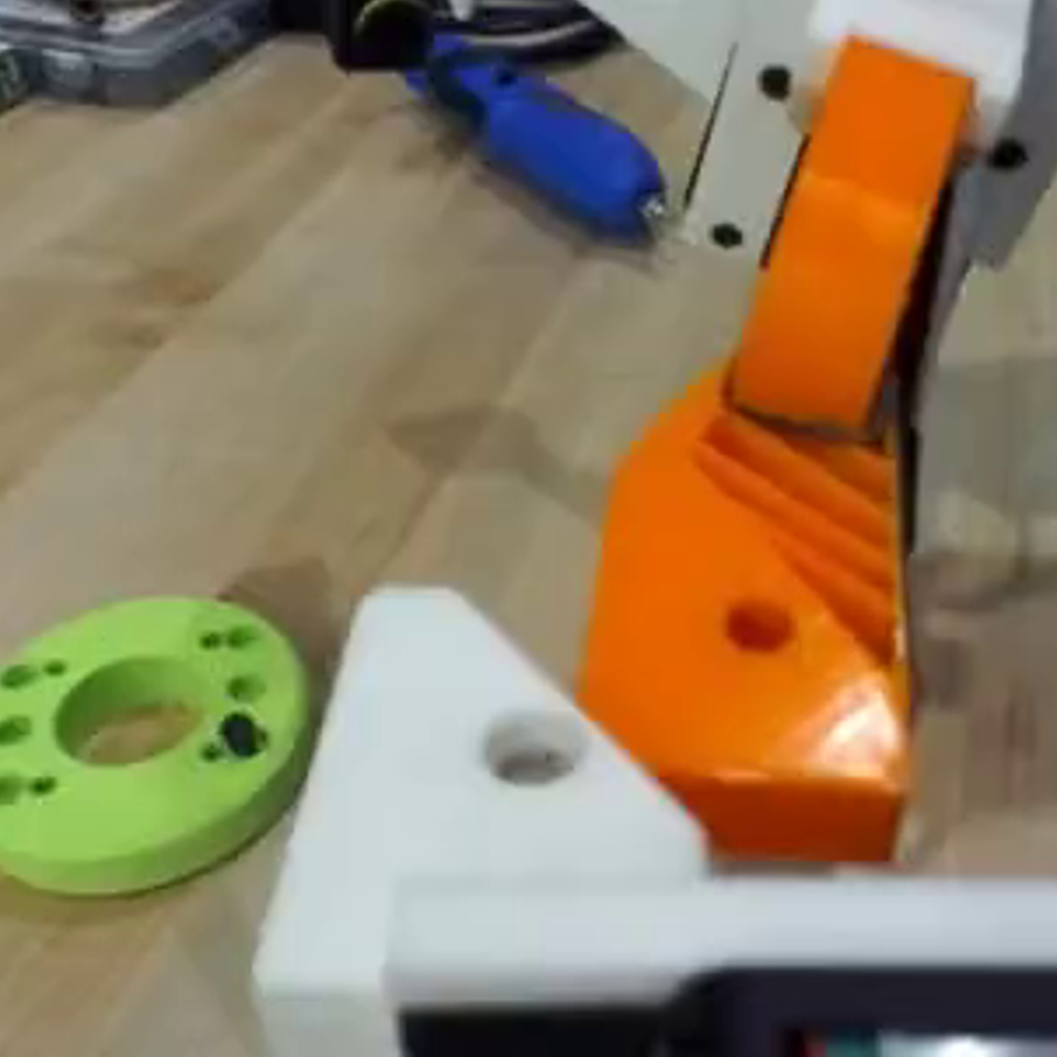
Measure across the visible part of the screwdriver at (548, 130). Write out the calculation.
Actual span ≈ 4.4 cm
Edge pixels: (515, 175), (571, 100)
Span in pixels = √((571 - 515)² + (175 - 100)²) = 94 px
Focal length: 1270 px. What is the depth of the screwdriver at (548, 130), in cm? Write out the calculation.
Distance from the camera = focal length × actual span / span in pixels = 1270 × 4.4 / 94 = 59.4 cm
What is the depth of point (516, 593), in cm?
40.2
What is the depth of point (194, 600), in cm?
36.8
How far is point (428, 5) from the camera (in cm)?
32.8
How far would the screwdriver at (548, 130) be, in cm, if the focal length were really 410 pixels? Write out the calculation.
Distance from the camera = focal length × actual span / span in pixels = 410 × 4.4 / 94 = 19.2 cm
